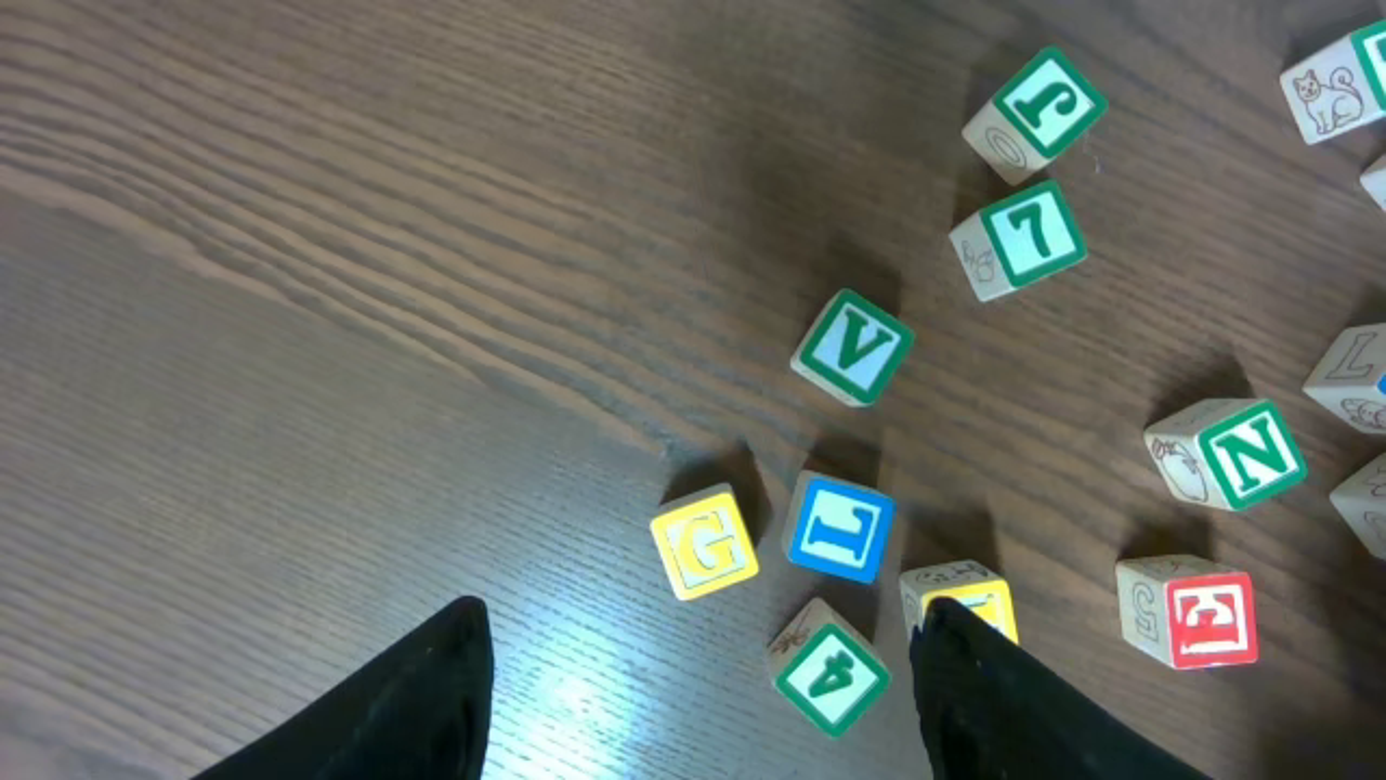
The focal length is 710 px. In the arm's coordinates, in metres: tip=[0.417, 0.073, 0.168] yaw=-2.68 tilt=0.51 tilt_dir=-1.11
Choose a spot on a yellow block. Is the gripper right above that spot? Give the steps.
Yellow block: at (700, 529)
Spot straight below the gripper: (695, 512)
Error right in the picture ~ 0.003 m
Error up in the picture ~ -0.006 m
Picture right, in the arm's axes = (cos(yaw), sin(yaw)) = (cos(-2.68), sin(-2.68)) = (-0.895, -0.445)
Picture up, in the arm's axes = (-sin(yaw), cos(yaw)) = (0.445, -0.895)
Move = error right * picture right + error up * picture up = 0.003 * (-0.895, -0.445) + (-0.006) * (0.445, -0.895) = (-0.005, 0.004) m
Goal = tip + move = (0.417, 0.073) + (-0.005, 0.004) = (0.412, 0.077) m
Distance to move = sqrt((-0.005)**2 + 0.004**2) = 0.006 m
Lined up (within 0.02 m)? 0.006 < 0.02, so yes
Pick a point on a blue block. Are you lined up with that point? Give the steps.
Blue block: at (845, 512)
Spot straight below the gripper: (695, 512)
Error right in the picture ~ 0.051 m
Error up in the picture ~ 0.000 m
Picture right, in the arm's axes = (cos(yaw), sin(yaw)) = (cos(-2.68), sin(-2.68)) = (-0.895, -0.445)
Picture up, in the arm's axes = (-sin(yaw), cos(yaw)) = (0.445, -0.895)
Move = error right * picture right + error up * picture up = 0.051 * (-0.895, -0.445) + 0.000 * (0.445, -0.895) = (-0.046, -0.023) m
Goal = tip + move = (0.417, 0.073) + (-0.046, -0.023) = (0.371, 0.050) m
Distance to move = sqrt((-0.046)**2 + (-0.023)**2) = 0.051 m
Lined up (within 0.02 m)? 0.051 >= 0.02, so no
